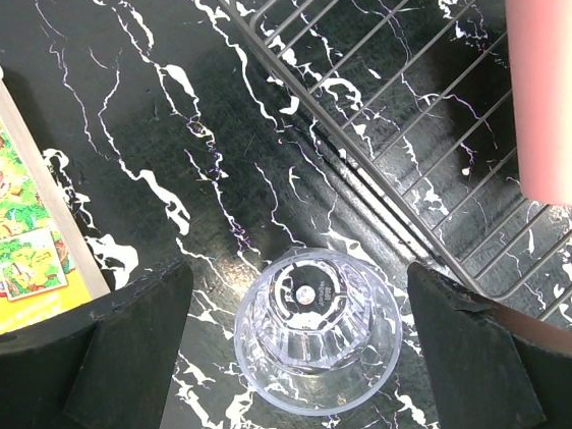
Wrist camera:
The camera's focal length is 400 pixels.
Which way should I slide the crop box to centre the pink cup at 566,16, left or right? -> right
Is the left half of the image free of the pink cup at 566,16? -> yes
